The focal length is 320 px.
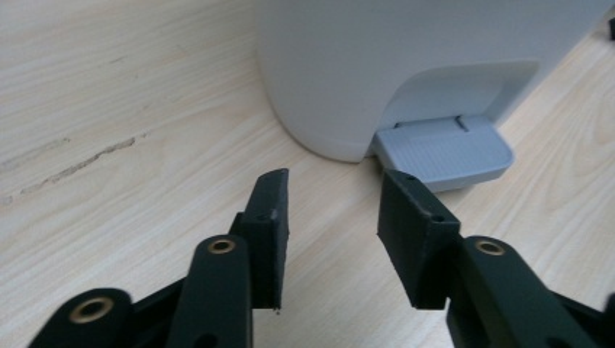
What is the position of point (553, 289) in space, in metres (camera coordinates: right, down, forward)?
(0.125, 0.058, 0.158)

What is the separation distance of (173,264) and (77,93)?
5.72 inches

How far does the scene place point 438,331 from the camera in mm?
143

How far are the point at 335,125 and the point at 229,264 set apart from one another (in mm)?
111

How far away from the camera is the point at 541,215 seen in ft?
0.60

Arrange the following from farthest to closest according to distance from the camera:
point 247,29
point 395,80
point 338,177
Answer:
point 247,29, point 338,177, point 395,80

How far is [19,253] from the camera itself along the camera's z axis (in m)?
0.15

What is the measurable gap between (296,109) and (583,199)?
0.604 feet

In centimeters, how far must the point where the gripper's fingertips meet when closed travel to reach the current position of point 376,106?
5.8

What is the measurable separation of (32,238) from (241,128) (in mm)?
122

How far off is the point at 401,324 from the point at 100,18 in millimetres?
317

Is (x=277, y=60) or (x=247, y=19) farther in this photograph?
(x=247, y=19)

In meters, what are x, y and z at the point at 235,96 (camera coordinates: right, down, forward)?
(-0.050, -0.054, 0.219)

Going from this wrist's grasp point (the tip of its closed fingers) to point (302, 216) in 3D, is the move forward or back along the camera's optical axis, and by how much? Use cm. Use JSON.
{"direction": "forward", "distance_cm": 5.8}

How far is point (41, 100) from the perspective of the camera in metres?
0.20

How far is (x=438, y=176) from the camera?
0.16m

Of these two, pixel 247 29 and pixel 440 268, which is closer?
pixel 440 268

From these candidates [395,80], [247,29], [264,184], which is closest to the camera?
[264,184]

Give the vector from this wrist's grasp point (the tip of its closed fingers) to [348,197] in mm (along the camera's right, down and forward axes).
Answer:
(14, 6, 66)

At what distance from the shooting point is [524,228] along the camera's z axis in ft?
0.58

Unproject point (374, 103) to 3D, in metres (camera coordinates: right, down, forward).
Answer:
(0.031, -0.033, 0.147)

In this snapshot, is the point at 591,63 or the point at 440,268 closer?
the point at 440,268

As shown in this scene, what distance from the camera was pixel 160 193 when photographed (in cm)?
17.3

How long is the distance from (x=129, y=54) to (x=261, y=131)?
0.13 meters

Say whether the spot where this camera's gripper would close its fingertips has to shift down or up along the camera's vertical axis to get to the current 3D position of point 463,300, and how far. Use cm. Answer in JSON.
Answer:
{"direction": "down", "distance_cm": 2.0}

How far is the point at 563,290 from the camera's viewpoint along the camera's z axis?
0.16 meters

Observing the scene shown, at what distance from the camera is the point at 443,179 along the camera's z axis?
0.509 feet
